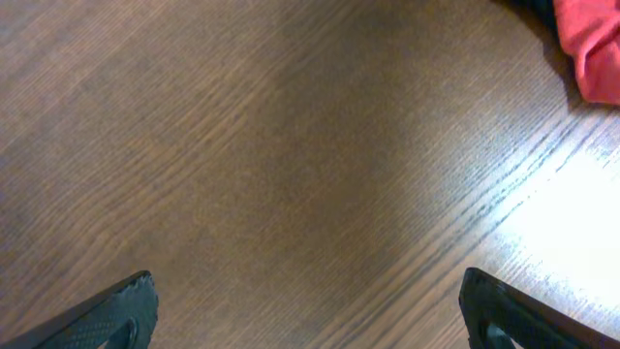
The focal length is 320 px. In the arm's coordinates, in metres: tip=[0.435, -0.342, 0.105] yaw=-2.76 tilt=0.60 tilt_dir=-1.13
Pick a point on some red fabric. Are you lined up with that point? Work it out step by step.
Red fabric: pixel (586, 17)
Spot straight below the gripper: (315, 251)
Offset right in the image ≈ 0.173 m
Offset up in the image ≈ 0.149 m
Image right, in the arm's axes = (cos(yaw), sin(yaw)) = (cos(-2.76), sin(-2.76)) = (-0.928, -0.372)
Image up, in the arm's axes = (-sin(yaw), cos(yaw)) = (0.372, -0.928)
Move = offset right × image right + offset up × image up = 0.173 × (-0.928, -0.372) + 0.149 × (0.372, -0.928) = (-0.105, -0.203) m
New position = tip + move = (0.435, -0.342) + (-0.105, -0.203) = (0.330, -0.545) m
Distance to move = √((-0.105)² + (-0.203)²) = 0.229 m
Lined up (within 0.02 m)? 0.229 ≥ 0.02, so no
